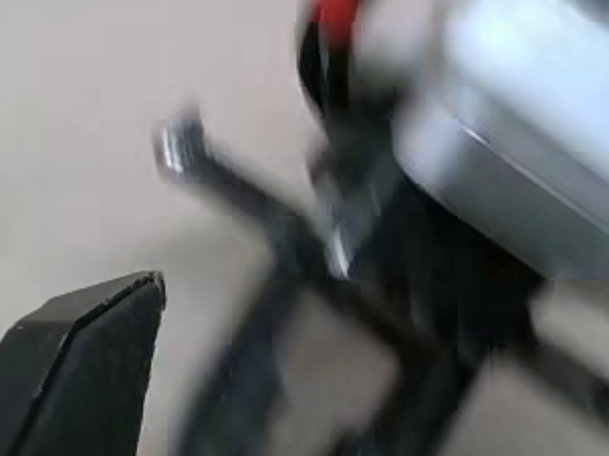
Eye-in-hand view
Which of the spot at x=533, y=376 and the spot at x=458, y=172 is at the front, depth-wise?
the spot at x=458, y=172
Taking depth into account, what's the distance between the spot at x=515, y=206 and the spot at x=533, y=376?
approximately 4.8 centimetres
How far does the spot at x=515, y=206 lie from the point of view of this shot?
approximately 9.1 centimetres
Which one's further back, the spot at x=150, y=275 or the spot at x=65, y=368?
the spot at x=150, y=275
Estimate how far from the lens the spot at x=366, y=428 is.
approximately 14.2 centimetres
